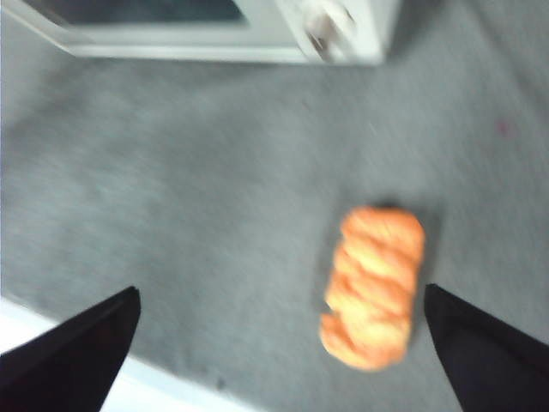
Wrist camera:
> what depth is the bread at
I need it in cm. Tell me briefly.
The bread has a depth from the camera of 26.0 centimetres.
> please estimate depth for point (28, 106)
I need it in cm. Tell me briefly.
From where the picture was taken, point (28, 106) is about 47.9 centimetres away.
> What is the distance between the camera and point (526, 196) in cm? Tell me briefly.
Relative to the camera, point (526, 196) sits at a depth of 26.4 centimetres.
